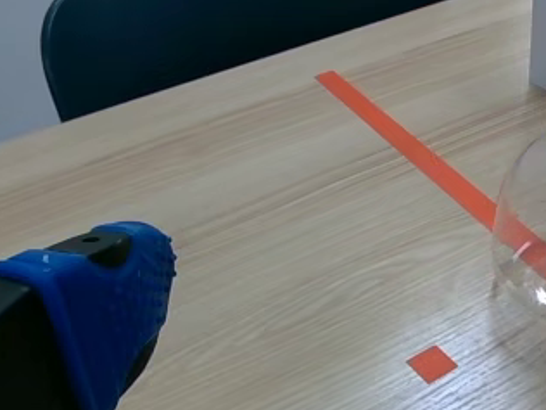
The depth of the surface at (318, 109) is 57.1 cm.
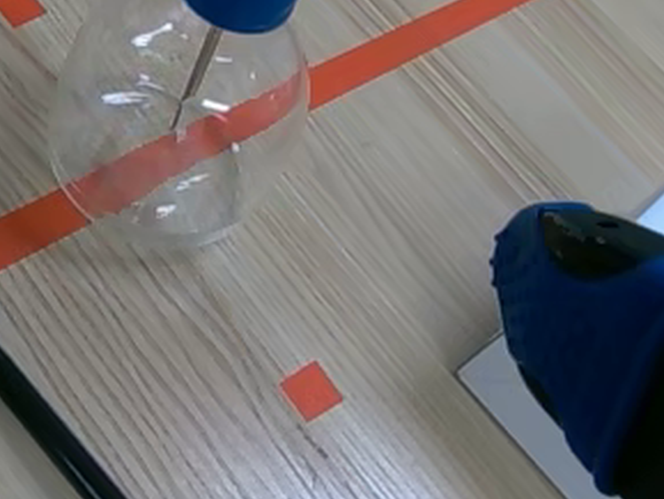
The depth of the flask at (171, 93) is 29.4 cm.
